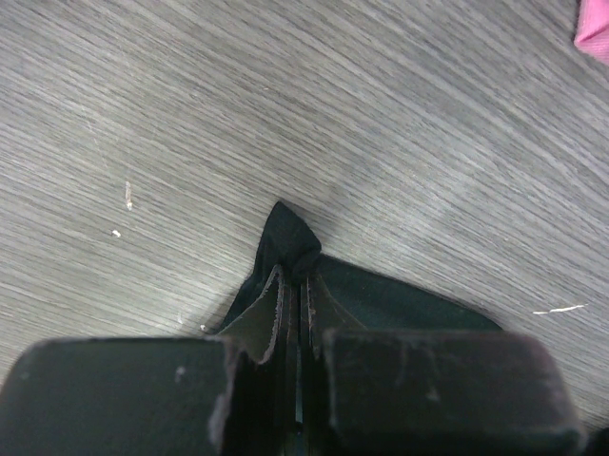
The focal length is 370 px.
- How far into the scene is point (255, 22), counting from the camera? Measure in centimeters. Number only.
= 10.9
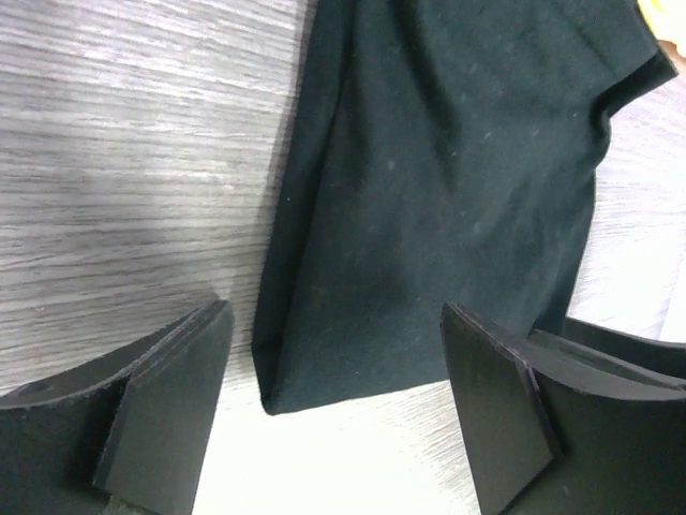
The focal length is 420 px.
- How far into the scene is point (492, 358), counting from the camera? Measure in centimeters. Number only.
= 10.0
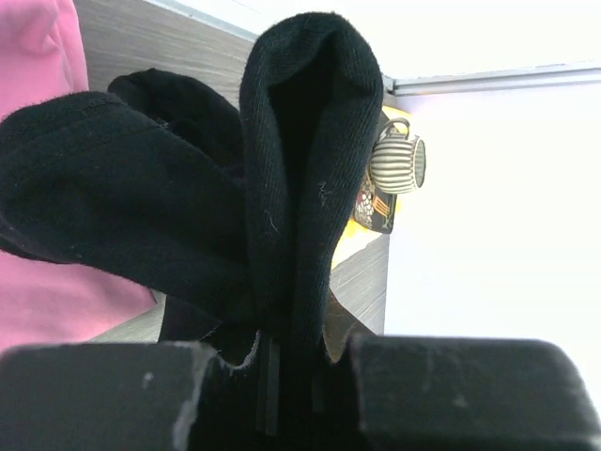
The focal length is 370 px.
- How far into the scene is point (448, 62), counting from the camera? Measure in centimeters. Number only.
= 59.7
